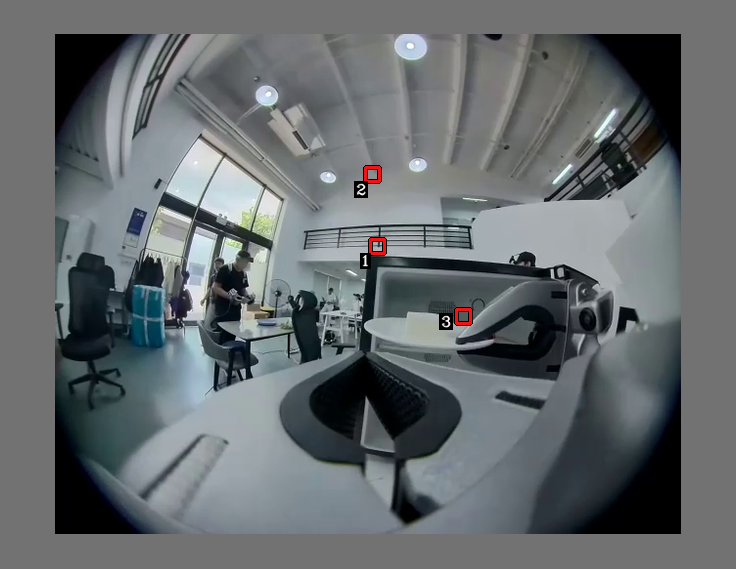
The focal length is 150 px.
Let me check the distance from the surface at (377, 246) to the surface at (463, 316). 4.3 m
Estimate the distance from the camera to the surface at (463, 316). 0.4 m
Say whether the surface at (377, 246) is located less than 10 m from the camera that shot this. yes
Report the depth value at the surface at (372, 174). 4.8 m
